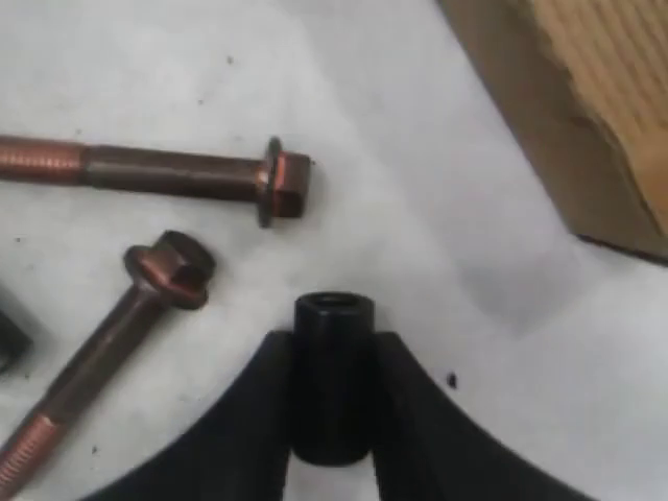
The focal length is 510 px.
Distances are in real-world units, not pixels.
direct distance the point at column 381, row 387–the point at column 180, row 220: 5.8 centimetres
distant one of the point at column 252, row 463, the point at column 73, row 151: The point at column 73, row 151
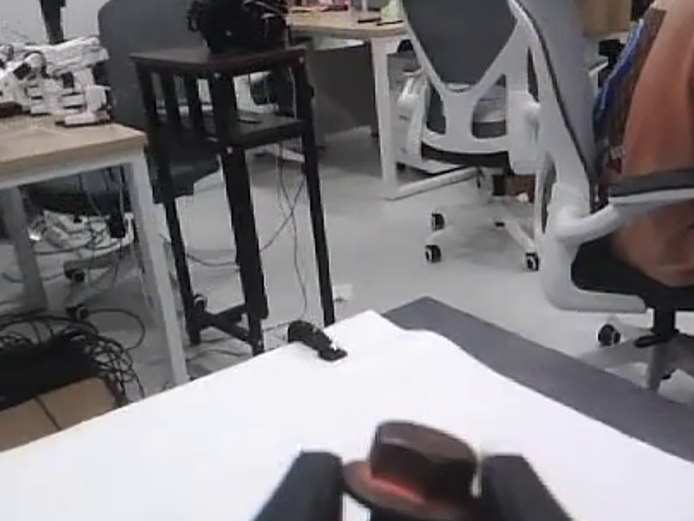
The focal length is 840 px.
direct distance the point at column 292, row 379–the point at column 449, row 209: 281.6 centimetres
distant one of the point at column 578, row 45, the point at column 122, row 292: The point at column 122, row 292
